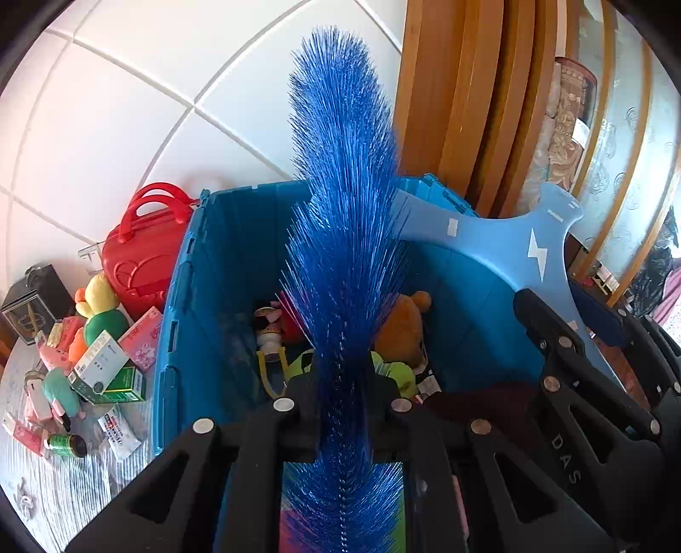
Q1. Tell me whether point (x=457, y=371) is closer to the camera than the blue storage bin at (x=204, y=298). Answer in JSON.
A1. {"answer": false}

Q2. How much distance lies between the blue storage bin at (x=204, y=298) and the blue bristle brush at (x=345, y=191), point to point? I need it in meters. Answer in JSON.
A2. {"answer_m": 0.203}

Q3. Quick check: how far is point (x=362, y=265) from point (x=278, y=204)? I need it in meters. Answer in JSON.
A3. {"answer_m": 0.341}

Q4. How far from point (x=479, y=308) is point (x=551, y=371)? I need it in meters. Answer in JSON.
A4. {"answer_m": 0.291}

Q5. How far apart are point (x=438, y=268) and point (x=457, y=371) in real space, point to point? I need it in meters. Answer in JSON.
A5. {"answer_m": 0.179}

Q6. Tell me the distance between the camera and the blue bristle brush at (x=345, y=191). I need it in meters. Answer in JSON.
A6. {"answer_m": 0.100}

